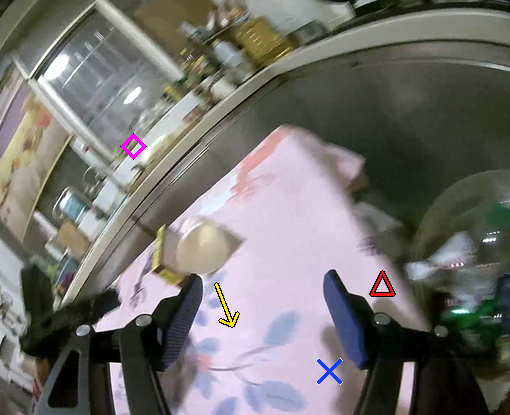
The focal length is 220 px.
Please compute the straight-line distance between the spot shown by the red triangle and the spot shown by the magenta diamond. 52.5 inches
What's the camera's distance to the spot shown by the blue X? 4.8 inches
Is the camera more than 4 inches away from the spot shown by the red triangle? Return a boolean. True
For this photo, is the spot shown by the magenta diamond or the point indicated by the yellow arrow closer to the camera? The point indicated by the yellow arrow
